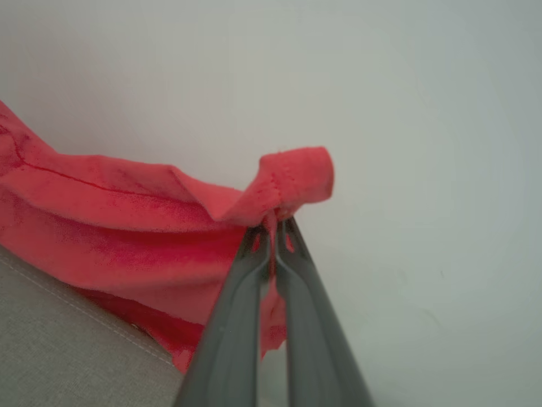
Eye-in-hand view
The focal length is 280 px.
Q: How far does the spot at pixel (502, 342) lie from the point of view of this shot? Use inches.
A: ~11.0 inches
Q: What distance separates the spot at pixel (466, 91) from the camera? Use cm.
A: ~19.5 centimetres
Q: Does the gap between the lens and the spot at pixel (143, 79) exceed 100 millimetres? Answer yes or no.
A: yes
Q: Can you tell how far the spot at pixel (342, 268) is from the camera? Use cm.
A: ~28.7 centimetres
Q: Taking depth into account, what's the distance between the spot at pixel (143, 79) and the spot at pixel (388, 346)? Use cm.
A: ~38.1 centimetres
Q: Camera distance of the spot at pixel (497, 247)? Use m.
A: ~0.239 metres
